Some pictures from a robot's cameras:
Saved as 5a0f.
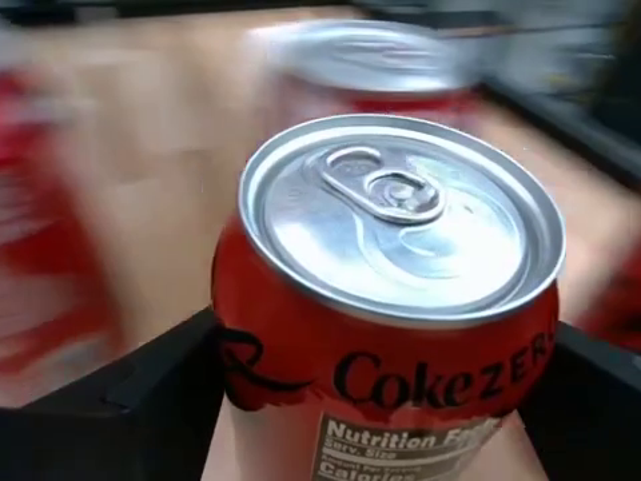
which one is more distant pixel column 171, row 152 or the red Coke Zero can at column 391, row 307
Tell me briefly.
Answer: Probably pixel column 171, row 152.
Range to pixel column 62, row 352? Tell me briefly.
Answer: Looks like 0.148m.
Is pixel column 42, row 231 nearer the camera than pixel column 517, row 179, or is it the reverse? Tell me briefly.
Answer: pixel column 517, row 179
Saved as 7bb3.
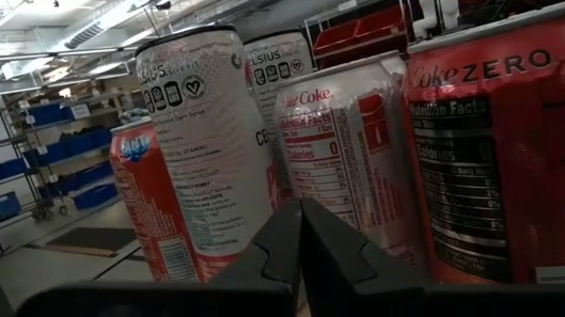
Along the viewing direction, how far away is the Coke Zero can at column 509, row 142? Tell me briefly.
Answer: 0.108m.
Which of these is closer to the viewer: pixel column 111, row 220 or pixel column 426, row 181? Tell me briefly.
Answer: Pixel column 426, row 181 is in front.
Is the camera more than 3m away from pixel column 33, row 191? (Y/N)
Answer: Y
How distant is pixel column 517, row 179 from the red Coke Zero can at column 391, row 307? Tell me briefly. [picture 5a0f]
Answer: Just about 0.039m.
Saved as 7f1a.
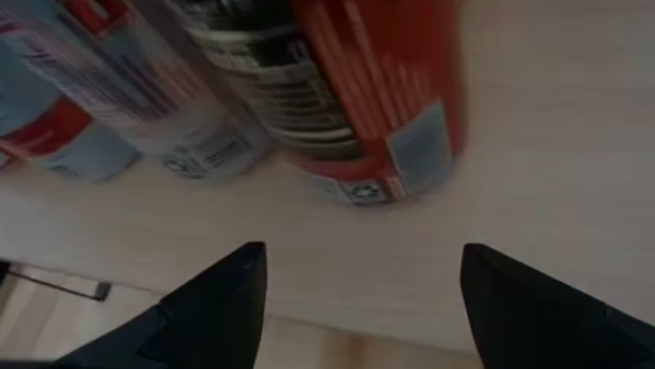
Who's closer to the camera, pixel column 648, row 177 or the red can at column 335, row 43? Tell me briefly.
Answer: The red can at column 335, row 43 is nearer the lens.
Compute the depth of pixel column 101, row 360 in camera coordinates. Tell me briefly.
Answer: Maybe 0.056m.
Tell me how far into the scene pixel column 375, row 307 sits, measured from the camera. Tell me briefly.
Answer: It's roughly 0.158m from the lens.
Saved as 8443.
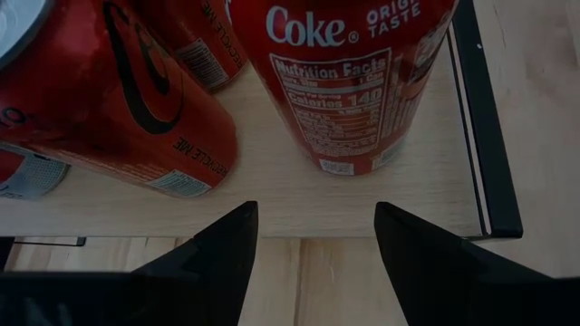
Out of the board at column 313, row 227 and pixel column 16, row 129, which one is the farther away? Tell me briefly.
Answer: The board at column 313, row 227 is further.
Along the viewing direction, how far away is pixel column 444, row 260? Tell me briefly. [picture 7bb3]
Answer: Estimated at 0.140m.
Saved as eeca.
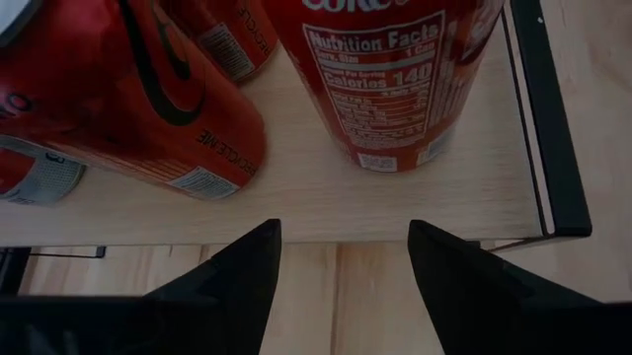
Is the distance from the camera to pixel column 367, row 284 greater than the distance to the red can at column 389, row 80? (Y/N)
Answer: Y
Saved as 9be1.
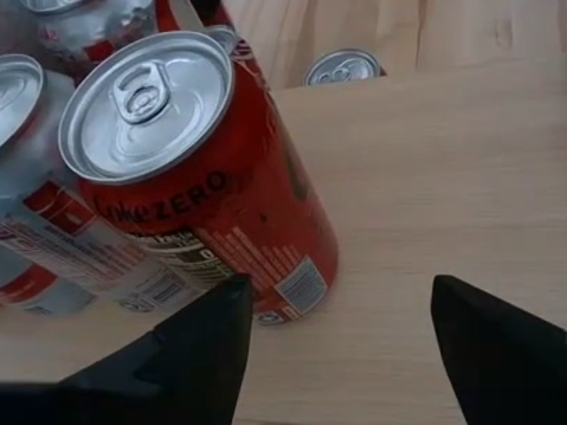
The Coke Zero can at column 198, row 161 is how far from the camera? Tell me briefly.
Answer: Approximately 0.116m.
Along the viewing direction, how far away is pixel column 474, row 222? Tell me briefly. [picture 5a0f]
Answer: The depth is 0.072m.
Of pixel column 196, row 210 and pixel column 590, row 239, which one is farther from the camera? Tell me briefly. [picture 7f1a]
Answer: The more distant is pixel column 196, row 210.
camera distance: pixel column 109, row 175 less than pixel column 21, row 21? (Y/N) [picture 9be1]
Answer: Y
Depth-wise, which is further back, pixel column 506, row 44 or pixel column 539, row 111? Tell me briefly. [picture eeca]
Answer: Pixel column 506, row 44 is further.
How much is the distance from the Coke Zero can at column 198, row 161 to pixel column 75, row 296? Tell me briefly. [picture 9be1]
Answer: Straight line: 0.165m.
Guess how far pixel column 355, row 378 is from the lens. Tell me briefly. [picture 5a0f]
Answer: It's roughly 0.063m from the lens.
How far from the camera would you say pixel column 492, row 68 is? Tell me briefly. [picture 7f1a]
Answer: Pixel column 492, row 68 sits about 0.182m away.
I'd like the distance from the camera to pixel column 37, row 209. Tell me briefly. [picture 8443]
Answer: Estimated at 0.212m.
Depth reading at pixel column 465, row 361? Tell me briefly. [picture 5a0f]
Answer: Pixel column 465, row 361 sits about 0.062m away.
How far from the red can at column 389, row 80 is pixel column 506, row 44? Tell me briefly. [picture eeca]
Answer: Best guess: 0.128m.
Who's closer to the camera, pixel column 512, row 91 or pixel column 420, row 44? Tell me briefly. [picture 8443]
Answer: Pixel column 420, row 44, by the look of it.
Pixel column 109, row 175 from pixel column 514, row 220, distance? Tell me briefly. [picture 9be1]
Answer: Close to 0.176m.
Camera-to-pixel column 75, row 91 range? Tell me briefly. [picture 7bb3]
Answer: The camera is 4.504m from pixel column 75, row 91.
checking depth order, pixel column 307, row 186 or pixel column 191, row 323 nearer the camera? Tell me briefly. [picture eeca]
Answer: Pixel column 191, row 323 is nearer the lens.
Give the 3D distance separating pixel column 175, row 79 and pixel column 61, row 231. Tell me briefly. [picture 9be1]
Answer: Straight line: 0.069m.
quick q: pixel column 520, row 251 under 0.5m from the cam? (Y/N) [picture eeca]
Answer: Y
